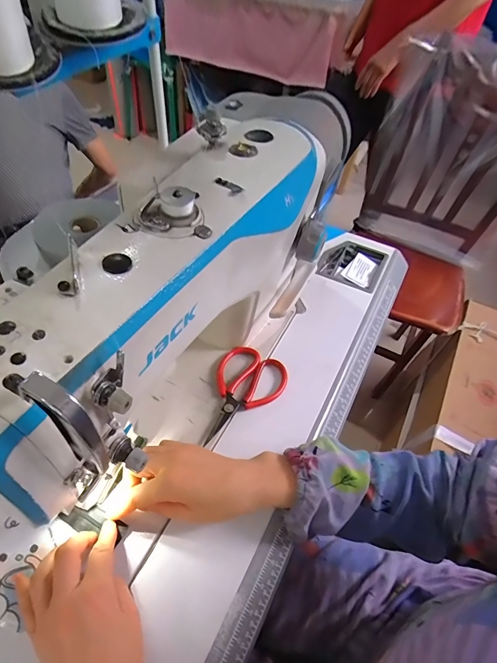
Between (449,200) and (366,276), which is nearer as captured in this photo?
(366,276)

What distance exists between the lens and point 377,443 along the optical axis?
130.5 cm

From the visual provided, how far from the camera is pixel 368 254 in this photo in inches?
27.46

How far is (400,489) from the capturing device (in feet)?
1.136

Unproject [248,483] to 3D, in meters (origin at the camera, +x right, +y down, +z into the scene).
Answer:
(-0.002, 0.145, 0.317)

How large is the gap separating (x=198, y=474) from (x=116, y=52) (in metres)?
0.502

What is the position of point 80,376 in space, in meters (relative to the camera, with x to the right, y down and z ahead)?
(-0.097, 0.028, 0.195)

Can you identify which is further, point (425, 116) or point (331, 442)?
point (425, 116)

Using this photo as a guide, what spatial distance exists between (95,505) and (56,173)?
1.228 meters

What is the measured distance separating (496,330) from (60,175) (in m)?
1.434

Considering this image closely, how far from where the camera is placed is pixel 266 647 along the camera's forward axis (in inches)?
16.15

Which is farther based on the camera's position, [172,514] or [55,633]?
[172,514]

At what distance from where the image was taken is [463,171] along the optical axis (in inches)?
48.04

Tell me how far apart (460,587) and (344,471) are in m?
0.237

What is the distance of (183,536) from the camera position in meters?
0.328

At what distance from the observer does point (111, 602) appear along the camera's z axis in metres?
0.240

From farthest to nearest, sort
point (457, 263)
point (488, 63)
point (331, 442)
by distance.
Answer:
point (457, 263) → point (488, 63) → point (331, 442)

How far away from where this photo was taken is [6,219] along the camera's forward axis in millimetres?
1098

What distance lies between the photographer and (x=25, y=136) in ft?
3.648

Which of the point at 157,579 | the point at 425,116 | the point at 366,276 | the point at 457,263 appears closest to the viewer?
the point at 157,579

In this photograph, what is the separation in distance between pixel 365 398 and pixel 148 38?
1.245 metres

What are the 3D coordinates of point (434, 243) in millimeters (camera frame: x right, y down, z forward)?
(587, -251, 1341)

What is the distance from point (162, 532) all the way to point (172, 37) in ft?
8.354
